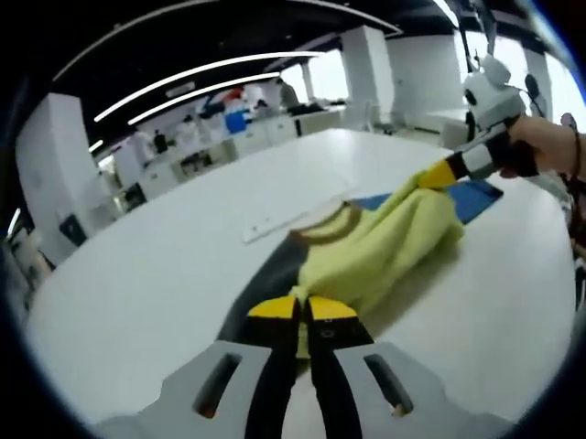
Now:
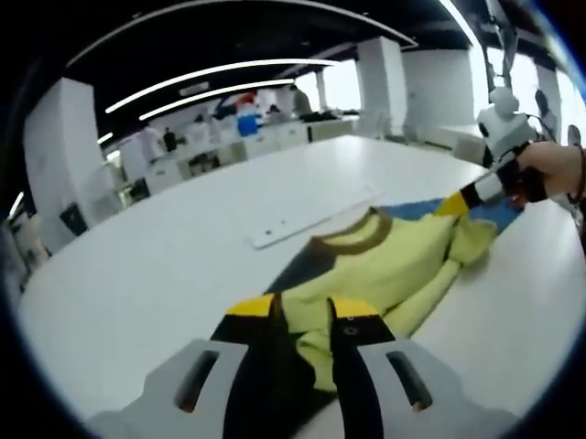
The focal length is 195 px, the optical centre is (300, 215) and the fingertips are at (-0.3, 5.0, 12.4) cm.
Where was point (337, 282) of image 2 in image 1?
[309, 273]
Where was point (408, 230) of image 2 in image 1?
[375, 220]
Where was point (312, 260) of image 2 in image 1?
[289, 252]
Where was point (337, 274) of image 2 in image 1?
[309, 266]
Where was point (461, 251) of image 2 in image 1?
[427, 239]
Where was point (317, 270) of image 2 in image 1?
[292, 262]
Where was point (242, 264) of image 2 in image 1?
[232, 259]
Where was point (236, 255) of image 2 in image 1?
[228, 251]
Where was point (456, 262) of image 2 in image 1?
[422, 251]
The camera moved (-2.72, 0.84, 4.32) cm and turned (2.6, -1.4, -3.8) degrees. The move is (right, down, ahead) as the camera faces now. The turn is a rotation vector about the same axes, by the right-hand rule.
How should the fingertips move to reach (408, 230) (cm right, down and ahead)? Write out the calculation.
Same point in image 1: (375, 220)
Lens distortion: too large to triangulate
Depth by eye ≈ 24.0 cm
Right of the camera ≈ 15.1 cm
Down from the camera ≈ 2.0 cm
From the fingertips = (right, down, depth) − fingertips = (15.1, 2.0, 24.0) − (-0.3, 5.0, 12.4) = (15.4, -3.0, 11.6) cm
Between the fingers? no
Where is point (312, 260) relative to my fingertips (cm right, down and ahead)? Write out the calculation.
Same point in image 1: (289, 252)
Lens distortion: small
Without the rotation = (289, 252) rotated by (-2.6, 1.4, 3.8) degrees = (291, 261)
Parallax in x = 291 − 312 = -21 px
Pixels from centre = 291 − 300 = -9 px
Depth = (focal length × move right − pixels from centre × move ahead) / parallax = (195 × (-2.72) − (-9) × 4.32) / (-21) = (-530.4 − (-38.88)) / (-21) = -491.52 / (-21) = 23.4 cm
Right of the camera = (x − centre x) × depth / focal length = (312 − 300) × 23.4 / 195 = 1.4 cm
Down from the camera = (y − centre y) × depth / focal length = (260 − 215) × 23.4 / 195 = 5.4 cm
From the fingertips = (right, down, depth) − fingertips = (1.4, 5.4, 23.4) − (-0.3, 5.0, 12.4) = (1.7, 0.4, 11.0) cm
Between the fingers? no
